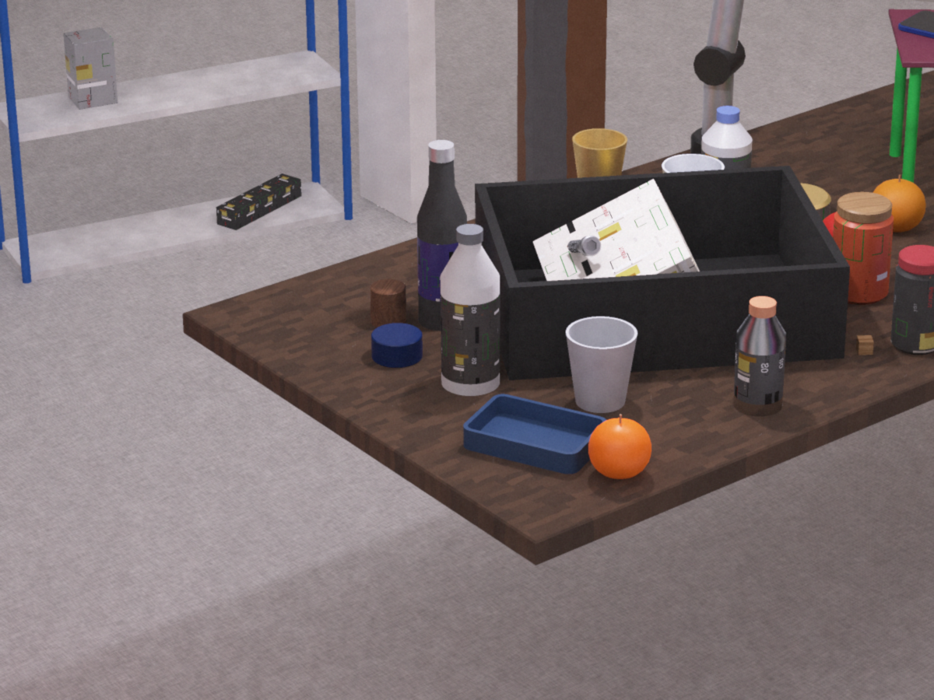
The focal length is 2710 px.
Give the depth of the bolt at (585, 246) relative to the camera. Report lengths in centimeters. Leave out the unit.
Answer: 321
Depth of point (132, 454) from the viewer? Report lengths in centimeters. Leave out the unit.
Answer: 443
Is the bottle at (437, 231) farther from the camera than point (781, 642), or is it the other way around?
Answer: point (781, 642)
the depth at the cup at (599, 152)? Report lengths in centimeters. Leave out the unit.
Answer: 357
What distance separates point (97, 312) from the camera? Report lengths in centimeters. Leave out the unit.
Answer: 490
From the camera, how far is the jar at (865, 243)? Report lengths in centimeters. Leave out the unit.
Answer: 329
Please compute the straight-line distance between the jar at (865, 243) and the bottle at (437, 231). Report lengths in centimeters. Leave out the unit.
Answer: 52
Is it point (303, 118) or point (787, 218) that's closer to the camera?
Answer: point (787, 218)
